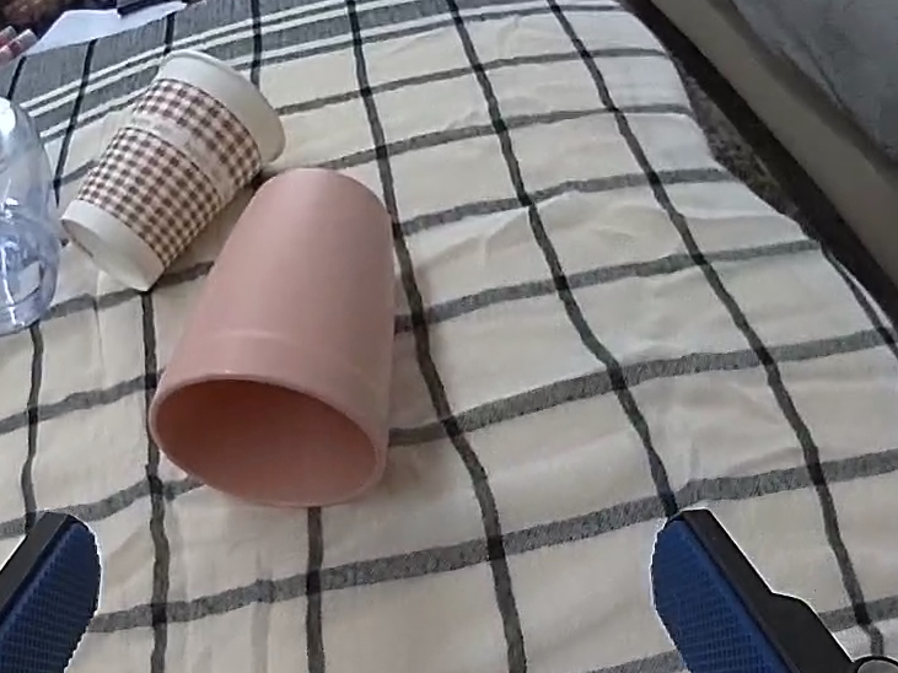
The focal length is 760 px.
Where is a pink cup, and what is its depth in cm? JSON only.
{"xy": [230, 409], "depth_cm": 25.5}
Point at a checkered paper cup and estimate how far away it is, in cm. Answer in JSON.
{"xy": [203, 132], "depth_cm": 31.3}
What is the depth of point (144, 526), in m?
0.256
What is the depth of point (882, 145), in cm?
58.7
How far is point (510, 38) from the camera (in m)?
0.411
